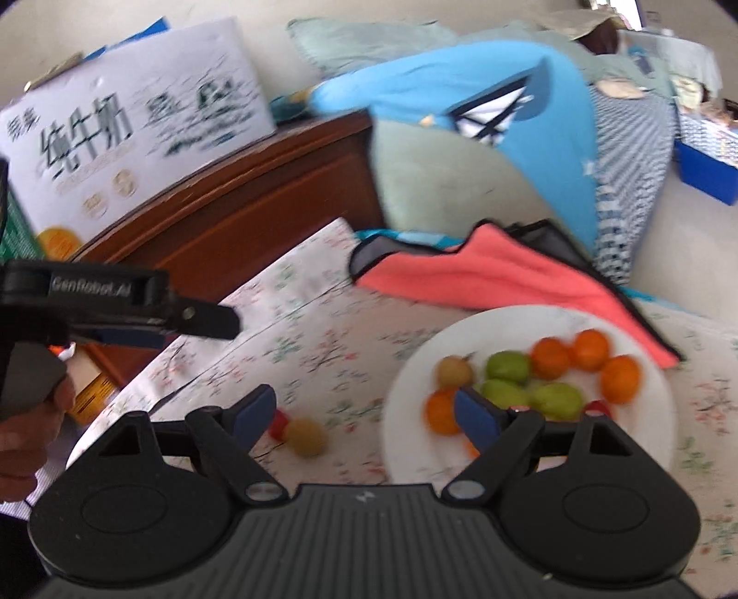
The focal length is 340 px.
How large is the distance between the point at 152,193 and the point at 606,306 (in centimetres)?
47.1

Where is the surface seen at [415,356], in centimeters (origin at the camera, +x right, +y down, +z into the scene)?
(4.0, 3.6, 26.5)

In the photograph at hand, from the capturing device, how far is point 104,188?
0.901 feet

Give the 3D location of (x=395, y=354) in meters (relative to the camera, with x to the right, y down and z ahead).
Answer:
(0.027, 0.037, 0.292)

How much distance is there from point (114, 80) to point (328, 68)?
0.499 metres

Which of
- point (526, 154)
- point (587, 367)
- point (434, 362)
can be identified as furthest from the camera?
point (526, 154)

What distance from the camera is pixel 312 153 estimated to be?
405 millimetres

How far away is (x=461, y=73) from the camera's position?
0.285 meters

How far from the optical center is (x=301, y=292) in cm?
40.1

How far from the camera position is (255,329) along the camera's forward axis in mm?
378

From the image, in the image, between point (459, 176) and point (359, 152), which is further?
point (359, 152)

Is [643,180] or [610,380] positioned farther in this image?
[643,180]

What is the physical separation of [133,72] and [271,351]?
372 mm

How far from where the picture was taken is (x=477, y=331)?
0.883 ft

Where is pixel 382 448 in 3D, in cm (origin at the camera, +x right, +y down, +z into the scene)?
(1.2, 8.9, 20.8)

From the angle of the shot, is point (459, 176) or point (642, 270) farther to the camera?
point (642, 270)

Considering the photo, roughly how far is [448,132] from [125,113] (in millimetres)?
373

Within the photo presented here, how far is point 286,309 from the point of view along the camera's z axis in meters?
0.393

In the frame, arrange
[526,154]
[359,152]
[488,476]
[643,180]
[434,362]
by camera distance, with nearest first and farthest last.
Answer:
[488,476] → [434,362] → [526,154] → [359,152] → [643,180]

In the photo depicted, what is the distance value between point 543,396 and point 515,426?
0.443ft

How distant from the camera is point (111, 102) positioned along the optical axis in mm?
249

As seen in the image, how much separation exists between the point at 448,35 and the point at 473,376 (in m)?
1.046

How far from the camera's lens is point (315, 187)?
0.427 metres
